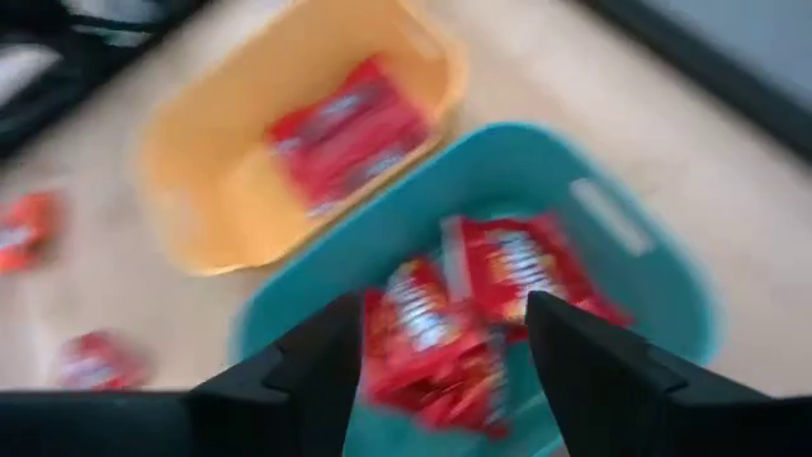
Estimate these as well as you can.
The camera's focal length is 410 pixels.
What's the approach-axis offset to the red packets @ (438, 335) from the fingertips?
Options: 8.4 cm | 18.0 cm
8.4 cm
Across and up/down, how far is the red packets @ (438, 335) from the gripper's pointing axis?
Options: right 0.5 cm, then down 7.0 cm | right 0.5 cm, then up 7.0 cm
right 0.5 cm, then down 7.0 cm
